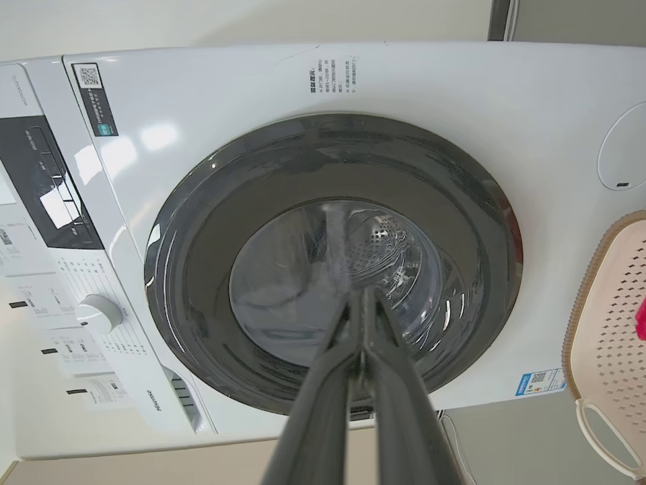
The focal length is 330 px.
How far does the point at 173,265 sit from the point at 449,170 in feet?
1.067

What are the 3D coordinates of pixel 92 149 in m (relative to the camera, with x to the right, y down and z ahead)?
(-0.244, -0.098, 0.374)

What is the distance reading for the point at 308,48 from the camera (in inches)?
12.29

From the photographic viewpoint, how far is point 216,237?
386mm

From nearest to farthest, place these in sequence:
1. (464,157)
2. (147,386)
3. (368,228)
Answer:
(464,157) → (368,228) → (147,386)

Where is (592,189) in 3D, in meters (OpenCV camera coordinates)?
(0.329, -0.065, 0.368)

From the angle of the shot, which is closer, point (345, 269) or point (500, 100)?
point (500, 100)

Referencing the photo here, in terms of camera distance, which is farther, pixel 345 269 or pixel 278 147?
pixel 345 269

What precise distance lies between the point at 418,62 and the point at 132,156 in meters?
0.310

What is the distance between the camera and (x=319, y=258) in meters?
0.465

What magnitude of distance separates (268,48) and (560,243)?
16.54 inches

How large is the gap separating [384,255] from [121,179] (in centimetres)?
33.1

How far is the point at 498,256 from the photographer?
1.291 ft

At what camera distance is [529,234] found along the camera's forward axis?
0.402m

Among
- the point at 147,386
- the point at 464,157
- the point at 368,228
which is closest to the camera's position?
the point at 464,157

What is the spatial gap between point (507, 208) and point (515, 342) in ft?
0.939

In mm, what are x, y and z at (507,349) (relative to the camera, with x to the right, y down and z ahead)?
(308, 180, 525)

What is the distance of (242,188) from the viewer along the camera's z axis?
34.7 cm

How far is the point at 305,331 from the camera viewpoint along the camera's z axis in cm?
52.7

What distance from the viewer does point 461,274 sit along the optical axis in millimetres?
427

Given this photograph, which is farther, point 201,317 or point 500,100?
point 201,317

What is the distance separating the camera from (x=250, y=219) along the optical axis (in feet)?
1.239

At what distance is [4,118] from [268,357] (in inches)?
16.61
